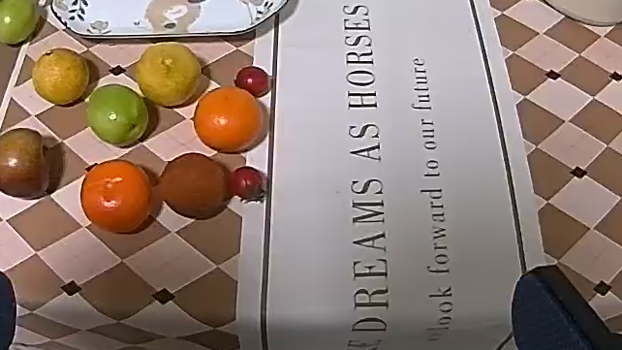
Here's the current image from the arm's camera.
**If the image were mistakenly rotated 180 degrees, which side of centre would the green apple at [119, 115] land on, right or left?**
right

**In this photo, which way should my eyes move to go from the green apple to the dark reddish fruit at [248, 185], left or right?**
right

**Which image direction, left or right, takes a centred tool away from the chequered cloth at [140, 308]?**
right

